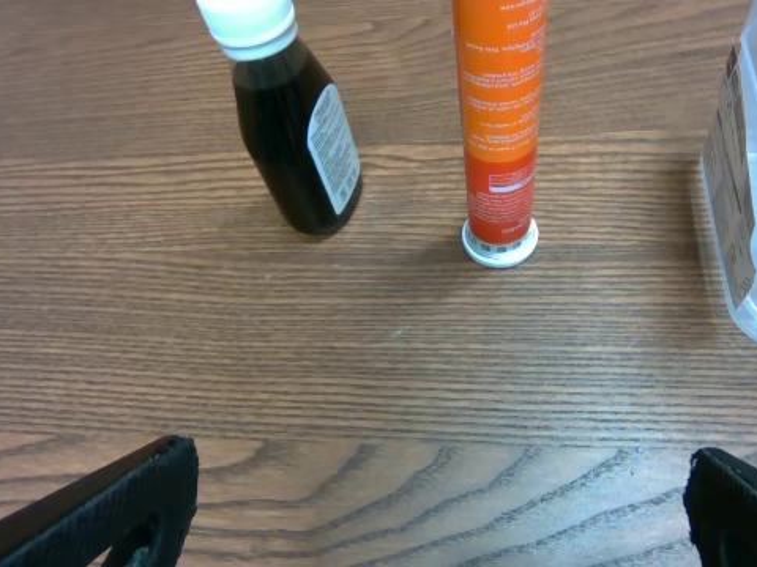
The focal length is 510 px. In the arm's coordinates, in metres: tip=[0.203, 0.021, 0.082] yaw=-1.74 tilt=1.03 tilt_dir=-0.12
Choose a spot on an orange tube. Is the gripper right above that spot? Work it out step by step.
Orange tube: pixel (499, 24)
Where the gripper would land: (461, 533)
Error right in the picture ~ 0.018 m
Error up in the picture ~ 0.110 m
Picture right, in the arm's axes = (cos(yaw), sin(yaw)) = (cos(-1.74), sin(-1.74)) = (-0.168, -0.986)
Picture up, in the arm's axes = (-sin(yaw), cos(yaw)) = (0.986, -0.168)
Move = error right * picture right + error up * picture up = 0.018 * (-0.168, -0.986) + 0.110 * (0.986, -0.168) = (0.105, -0.036) m
Target = tip + move = (0.203, 0.021) + (0.105, -0.036) = (0.308, -0.015) m
Length of the move = sqrt(0.105**2 + (-0.036)**2) = 0.111 m
Lined up (within 0.02 m)? 0.111 >= 0.02, so no
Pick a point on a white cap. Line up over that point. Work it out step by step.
White cap: pixel (251, 24)
Where the gripper would land: (461, 533)
Error right in the picture ~ -0.061 m
Error up in the picture ~ 0.140 m
Picture right, in the arm's axes = (cos(yaw), sin(yaw)) = (cos(-1.74), sin(-1.74)) = (-0.168, -0.986)
Picture up, in the arm's axes = (-sin(yaw), cos(yaw)) = (0.986, -0.168)
Move = error right * picture right + error up * picture up = -0.061 * (-0.168, -0.986) + 0.140 * (0.986, -0.168) = (0.148, 0.037) m
Target = tip + move = (0.203, 0.021) + (0.148, 0.037) = (0.351, 0.058) m
Length of the move = sqrt(0.148**2 + 0.037**2) = 0.153 m
Already lined up (within 0.02 m)? 0.153 >= 0.02, so no
